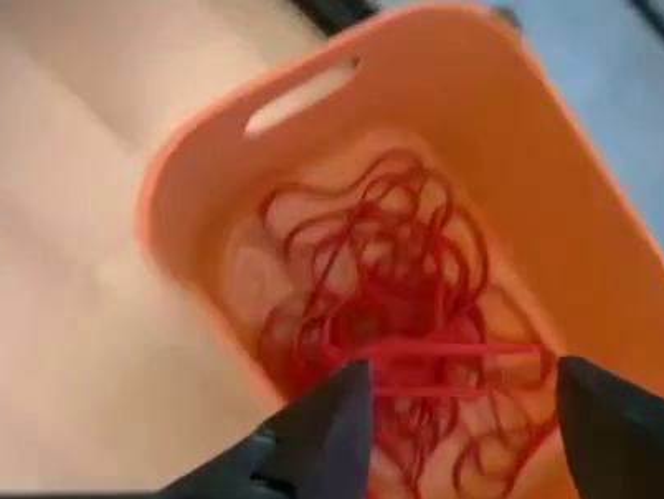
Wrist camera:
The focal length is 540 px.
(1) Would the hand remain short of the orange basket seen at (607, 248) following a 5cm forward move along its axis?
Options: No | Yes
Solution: Yes
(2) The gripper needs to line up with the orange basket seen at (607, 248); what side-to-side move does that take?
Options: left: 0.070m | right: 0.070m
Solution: right: 0.070m
